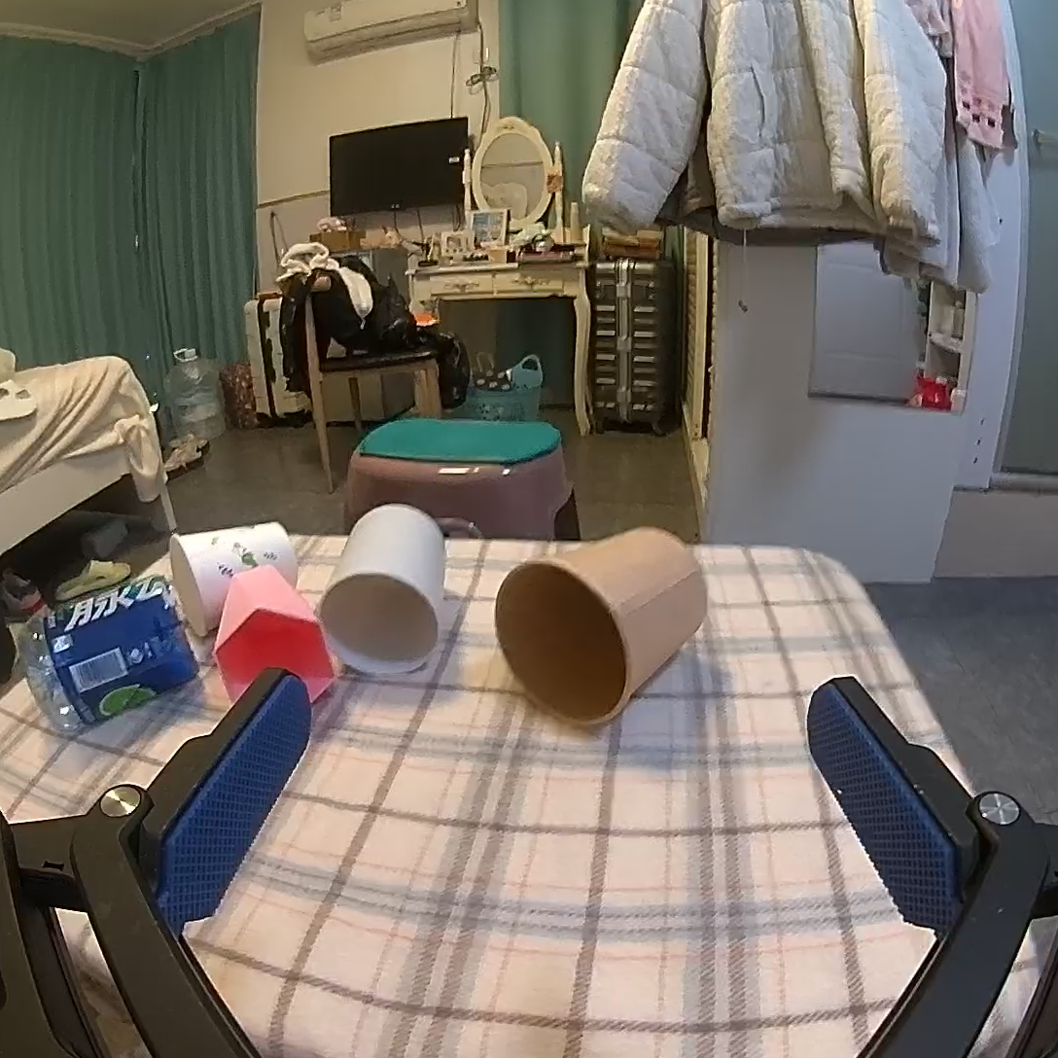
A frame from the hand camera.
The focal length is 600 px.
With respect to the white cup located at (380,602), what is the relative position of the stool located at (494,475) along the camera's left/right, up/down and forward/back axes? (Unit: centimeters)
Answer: Right 1.1 cm, up 9.2 cm, forward 47.8 cm.
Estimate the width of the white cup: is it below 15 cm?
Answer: Yes.
